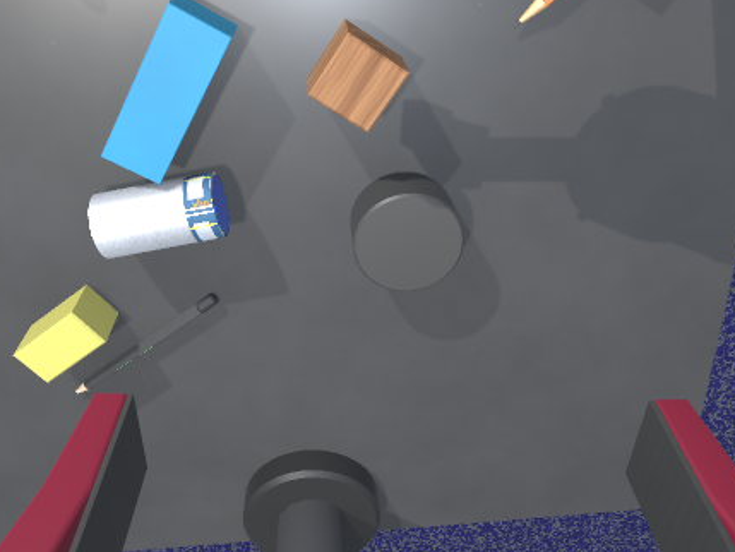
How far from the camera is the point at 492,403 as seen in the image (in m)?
0.439

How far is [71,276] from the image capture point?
0.370m

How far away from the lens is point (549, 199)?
0.367 m

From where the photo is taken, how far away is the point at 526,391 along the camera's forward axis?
0.435 metres

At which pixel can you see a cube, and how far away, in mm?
(357, 76), 292 mm

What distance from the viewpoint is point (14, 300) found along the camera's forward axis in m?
0.375

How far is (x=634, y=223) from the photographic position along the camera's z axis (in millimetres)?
378

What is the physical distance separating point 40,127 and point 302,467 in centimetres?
25.2

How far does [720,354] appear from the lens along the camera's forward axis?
1.625 m

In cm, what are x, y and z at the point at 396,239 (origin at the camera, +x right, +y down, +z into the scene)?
(1.4, -1.8, 33.9)

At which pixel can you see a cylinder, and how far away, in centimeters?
(405, 232), 33.8 centimeters

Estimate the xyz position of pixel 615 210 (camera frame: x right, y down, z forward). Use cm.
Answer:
(13.3, -3.6, 37.3)

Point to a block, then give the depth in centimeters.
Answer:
(168, 88), 29.4 centimeters

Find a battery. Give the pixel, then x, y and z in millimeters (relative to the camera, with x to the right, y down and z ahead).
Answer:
(160, 215), at (-98, -29, 320)

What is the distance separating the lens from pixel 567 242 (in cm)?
38.2
